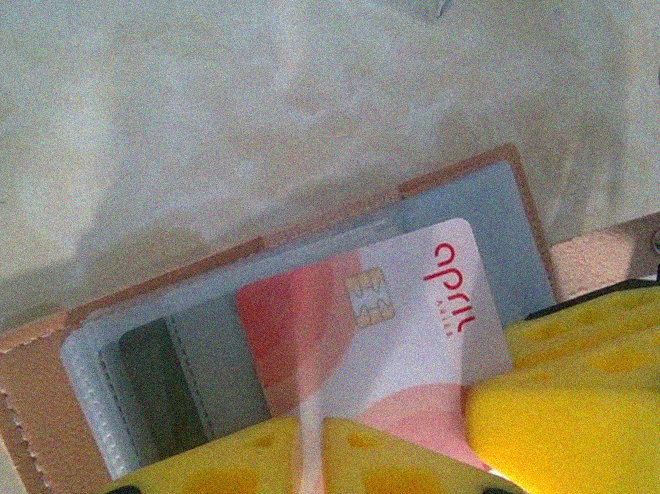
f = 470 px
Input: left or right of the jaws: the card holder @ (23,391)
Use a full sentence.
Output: Relative to the end effector, the card holder @ (23,391) falls on the left.
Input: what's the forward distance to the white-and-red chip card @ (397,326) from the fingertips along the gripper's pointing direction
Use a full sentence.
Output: In the gripper's forward direction, the gap from the tips to the white-and-red chip card @ (397,326) measures 1.6 cm.
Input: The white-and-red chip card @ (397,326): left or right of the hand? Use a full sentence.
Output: Measured against the claw, the white-and-red chip card @ (397,326) lies right.
